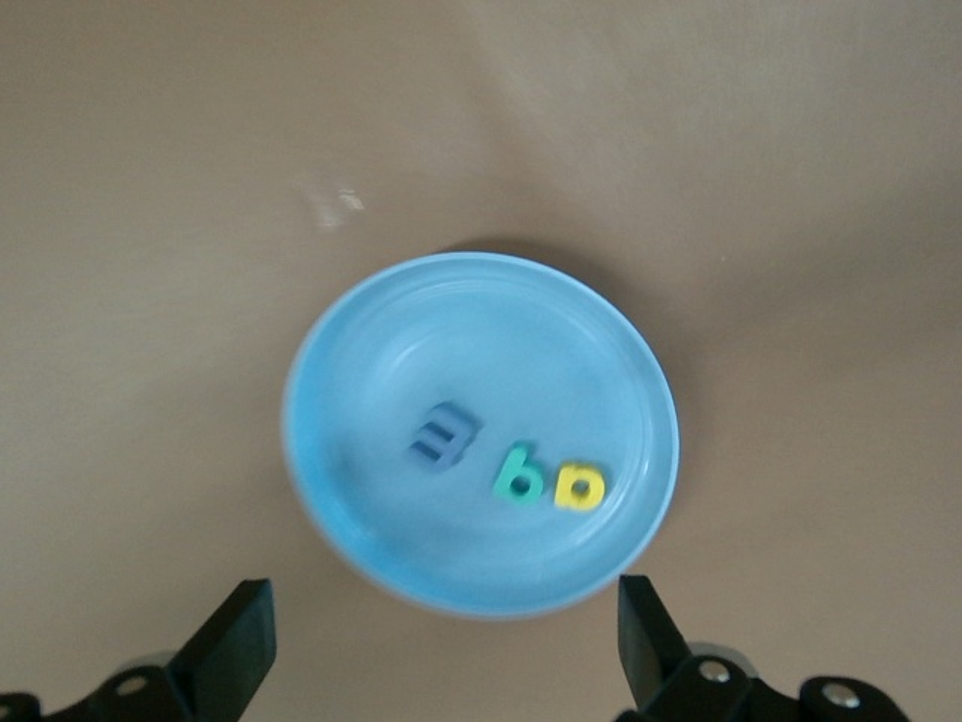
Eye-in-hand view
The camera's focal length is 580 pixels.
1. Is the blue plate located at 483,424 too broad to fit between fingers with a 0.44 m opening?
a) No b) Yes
a) No
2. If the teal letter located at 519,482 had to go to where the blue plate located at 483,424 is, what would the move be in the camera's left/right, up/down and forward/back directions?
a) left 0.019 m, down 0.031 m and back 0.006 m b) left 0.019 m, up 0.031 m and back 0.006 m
b) left 0.019 m, up 0.031 m and back 0.006 m
